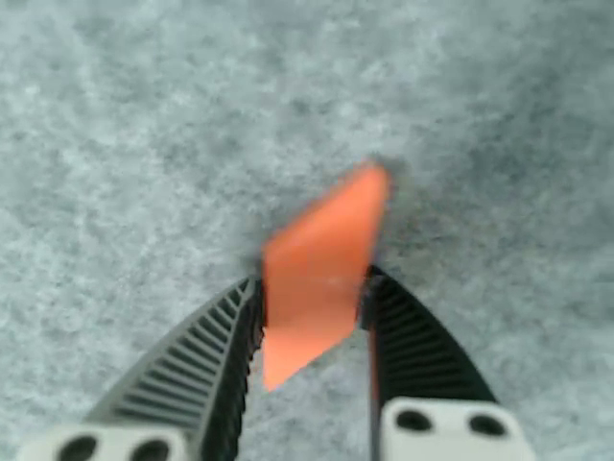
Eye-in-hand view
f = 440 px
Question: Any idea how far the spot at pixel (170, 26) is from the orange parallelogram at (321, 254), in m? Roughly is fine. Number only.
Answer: 0.06

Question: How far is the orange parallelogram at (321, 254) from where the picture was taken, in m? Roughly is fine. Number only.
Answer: 0.11

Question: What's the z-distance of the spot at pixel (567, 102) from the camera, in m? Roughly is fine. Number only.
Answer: 0.10

